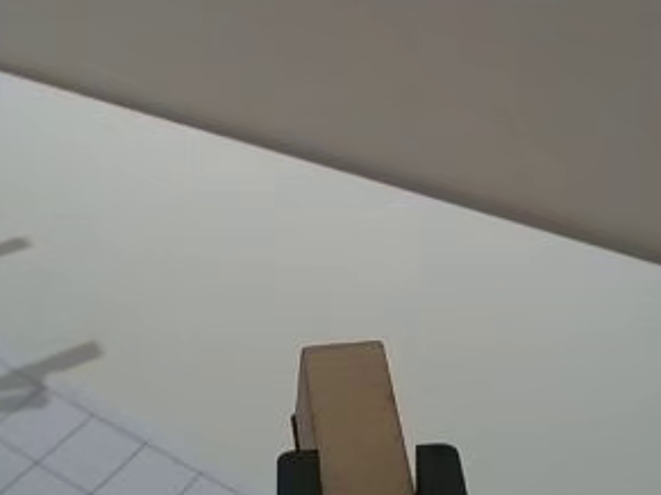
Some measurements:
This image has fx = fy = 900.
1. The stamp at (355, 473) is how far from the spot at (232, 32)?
I get 13.8 inches.
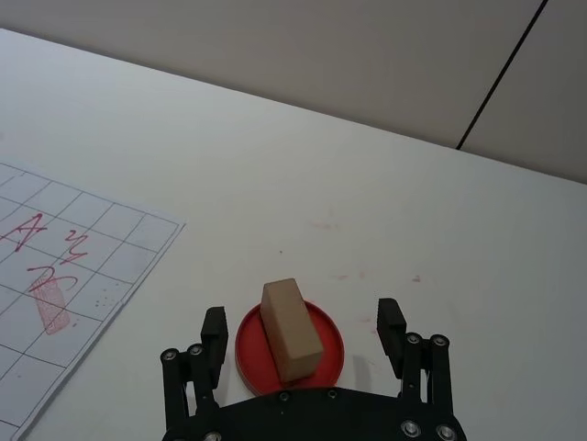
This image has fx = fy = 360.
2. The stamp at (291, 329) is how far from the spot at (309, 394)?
I get 3.5 inches.
